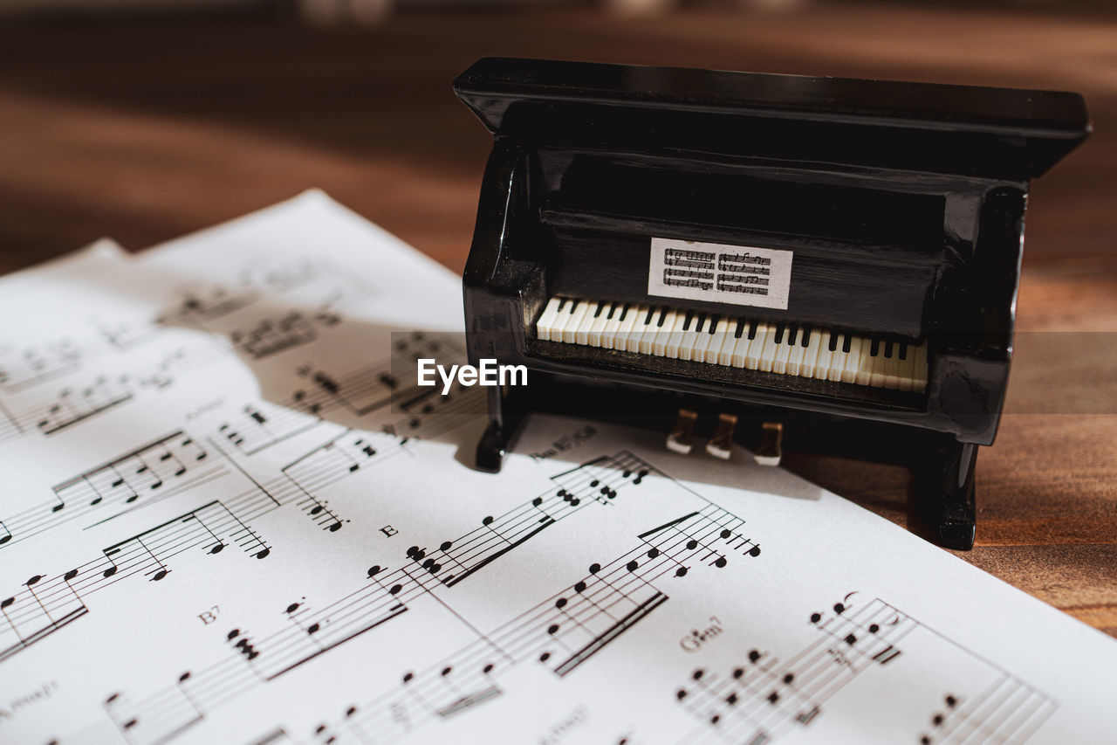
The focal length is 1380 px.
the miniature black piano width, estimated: 0.069m
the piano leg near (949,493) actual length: 0.014m
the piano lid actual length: 0.078m
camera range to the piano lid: 0.166m
